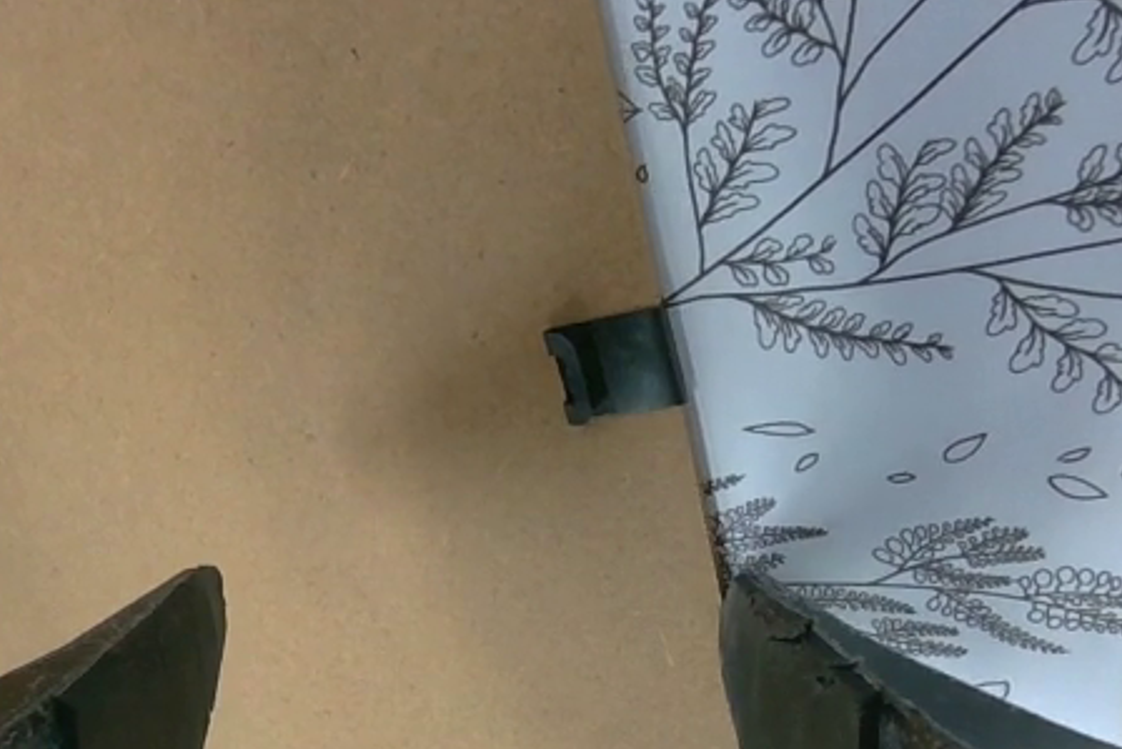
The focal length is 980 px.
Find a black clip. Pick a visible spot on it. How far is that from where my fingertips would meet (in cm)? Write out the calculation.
Where the fingertips would meet: pixel (464, 593), depth ≈ 14.9 cm
Black clip: pixel (619, 366), depth ≈ 14.5 cm
Ahead = object depth - fingertip depth = 14.5 - 14.9 = -0.4 cm
Right of the fingertips ≈ 2.3 cm
Down from the fingertips ≈ -3.4 cm
Distance = √(ahead² + right² + down²) = √((-0.4)² + 2.3² + (-3.4)²) = 4.1 cm
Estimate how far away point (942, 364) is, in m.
0.126
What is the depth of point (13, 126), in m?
0.171
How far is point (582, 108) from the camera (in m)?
0.131
